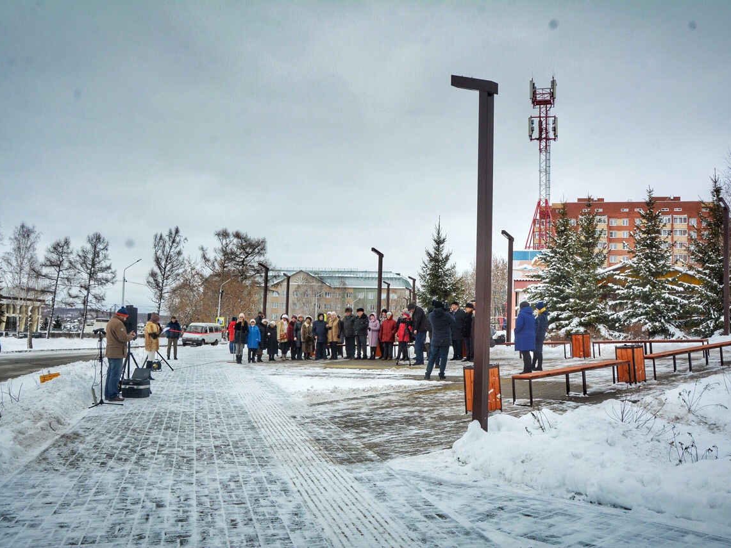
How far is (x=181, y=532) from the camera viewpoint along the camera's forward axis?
157 inches

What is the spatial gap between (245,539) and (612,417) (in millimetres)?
5144

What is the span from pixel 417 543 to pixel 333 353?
19.0 metres

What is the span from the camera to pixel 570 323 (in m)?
31.7

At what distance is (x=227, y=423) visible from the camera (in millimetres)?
8444

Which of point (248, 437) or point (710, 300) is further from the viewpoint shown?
point (710, 300)

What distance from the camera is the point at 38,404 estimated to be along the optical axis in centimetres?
854

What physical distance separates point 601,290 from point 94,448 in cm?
3076

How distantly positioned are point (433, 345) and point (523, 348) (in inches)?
82.1

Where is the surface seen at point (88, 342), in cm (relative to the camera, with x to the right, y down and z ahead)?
(-2177, 540, 4542)

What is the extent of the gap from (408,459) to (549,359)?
562 inches

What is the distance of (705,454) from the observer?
6.03m

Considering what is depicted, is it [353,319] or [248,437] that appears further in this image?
[353,319]

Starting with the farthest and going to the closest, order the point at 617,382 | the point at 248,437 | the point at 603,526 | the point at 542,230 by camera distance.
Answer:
the point at 542,230 → the point at 617,382 → the point at 248,437 → the point at 603,526

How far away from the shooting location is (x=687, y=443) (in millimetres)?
6412

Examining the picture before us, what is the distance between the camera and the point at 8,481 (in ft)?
17.2

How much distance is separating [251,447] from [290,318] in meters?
18.4

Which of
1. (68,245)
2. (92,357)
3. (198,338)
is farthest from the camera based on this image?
(68,245)

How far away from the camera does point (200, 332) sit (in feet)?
136

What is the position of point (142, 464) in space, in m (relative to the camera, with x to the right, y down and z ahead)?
(-2.30, 1.96, 5.93)

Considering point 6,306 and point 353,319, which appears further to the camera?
point 6,306

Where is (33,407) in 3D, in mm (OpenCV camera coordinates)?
(-4745, 1905, 8250)

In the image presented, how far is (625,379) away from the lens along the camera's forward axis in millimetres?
11595
